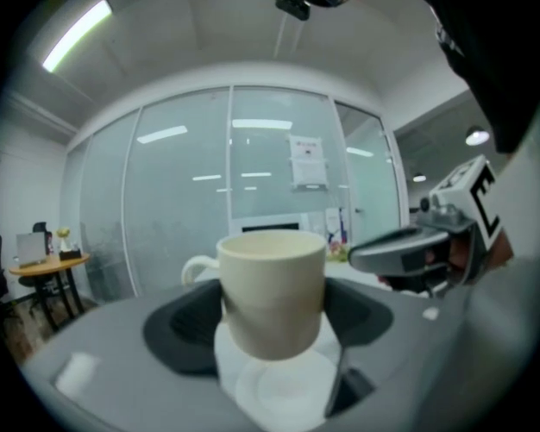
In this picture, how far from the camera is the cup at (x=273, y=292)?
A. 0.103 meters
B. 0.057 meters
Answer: B.
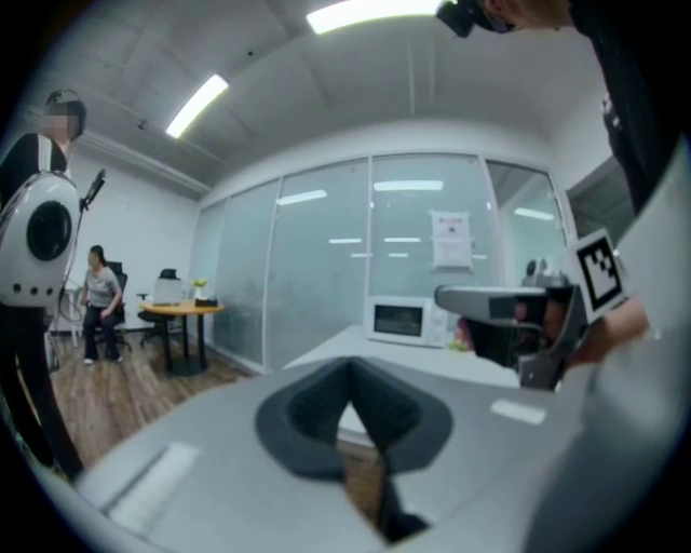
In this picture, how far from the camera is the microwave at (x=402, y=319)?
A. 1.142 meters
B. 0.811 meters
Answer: B.
